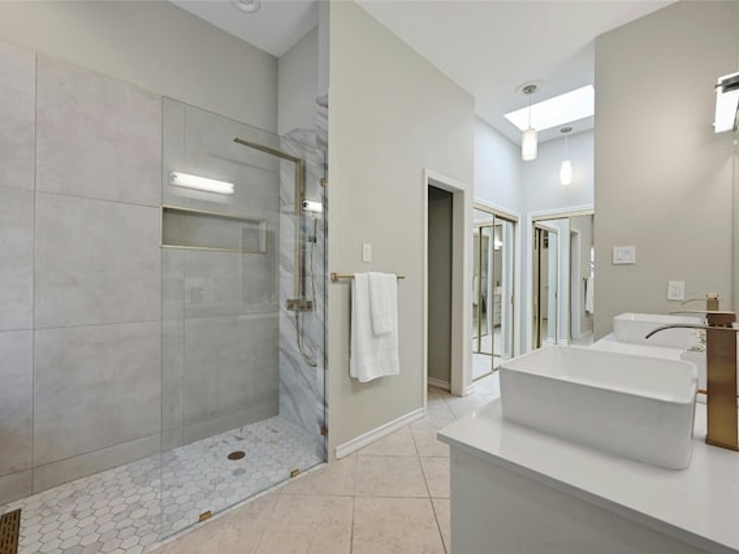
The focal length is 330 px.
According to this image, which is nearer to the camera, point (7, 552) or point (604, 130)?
point (7, 552)

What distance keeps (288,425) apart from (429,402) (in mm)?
1336

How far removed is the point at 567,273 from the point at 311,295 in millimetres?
3568

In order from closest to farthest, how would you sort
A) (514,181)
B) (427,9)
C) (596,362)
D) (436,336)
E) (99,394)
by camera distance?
(596,362) < (99,394) < (427,9) < (436,336) < (514,181)

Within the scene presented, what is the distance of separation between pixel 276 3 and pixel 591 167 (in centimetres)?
347

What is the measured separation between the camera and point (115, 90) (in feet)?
6.14

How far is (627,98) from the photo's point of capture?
7.46 ft

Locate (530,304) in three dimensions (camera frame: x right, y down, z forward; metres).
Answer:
(1.95, 0.34, 4.16)

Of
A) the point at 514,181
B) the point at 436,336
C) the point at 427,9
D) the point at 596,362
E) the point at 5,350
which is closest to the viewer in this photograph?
the point at 596,362

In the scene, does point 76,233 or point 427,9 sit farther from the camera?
point 427,9

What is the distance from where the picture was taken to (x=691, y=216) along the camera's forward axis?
209 cm

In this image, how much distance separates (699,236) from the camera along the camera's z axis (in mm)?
2063

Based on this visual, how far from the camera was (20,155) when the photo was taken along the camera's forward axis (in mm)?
1589

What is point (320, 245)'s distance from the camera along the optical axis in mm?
2094

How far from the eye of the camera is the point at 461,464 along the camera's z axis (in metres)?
0.83

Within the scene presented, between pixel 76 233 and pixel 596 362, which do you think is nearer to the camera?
pixel 596 362

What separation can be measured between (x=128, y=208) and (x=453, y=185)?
251 centimetres

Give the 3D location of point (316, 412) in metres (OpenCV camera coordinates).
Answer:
(-0.35, 0.88, 2.13)

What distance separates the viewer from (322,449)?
6.78 feet

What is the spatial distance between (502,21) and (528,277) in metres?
2.75

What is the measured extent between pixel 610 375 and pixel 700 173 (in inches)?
69.7

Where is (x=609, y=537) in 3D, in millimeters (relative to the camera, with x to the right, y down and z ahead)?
(444, 485, 640)

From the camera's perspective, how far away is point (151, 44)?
6.63ft
